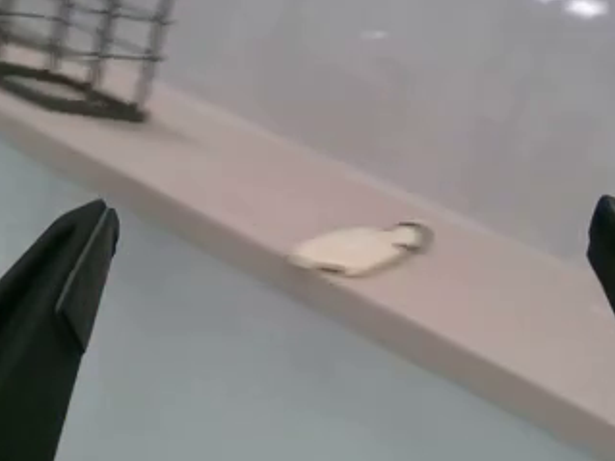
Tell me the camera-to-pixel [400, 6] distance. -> 92 cm
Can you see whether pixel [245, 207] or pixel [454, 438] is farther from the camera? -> Pixel [245, 207]
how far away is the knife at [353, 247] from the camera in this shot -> 37 cm
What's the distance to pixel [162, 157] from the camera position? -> 48 cm
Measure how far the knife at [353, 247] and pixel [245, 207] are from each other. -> 9 cm
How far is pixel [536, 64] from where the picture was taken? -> 85 cm
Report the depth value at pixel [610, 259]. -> 12 cm
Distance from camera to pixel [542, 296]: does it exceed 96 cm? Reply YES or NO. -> NO
